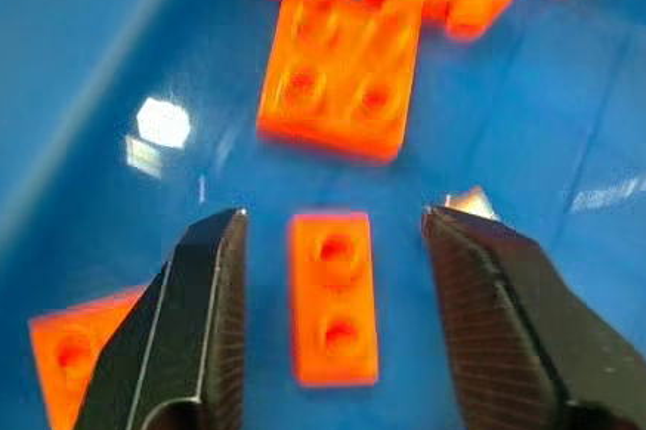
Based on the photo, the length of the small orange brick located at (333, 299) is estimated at 34 mm.
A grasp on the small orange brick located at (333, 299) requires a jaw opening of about 17 mm.
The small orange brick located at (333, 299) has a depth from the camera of 116 mm.
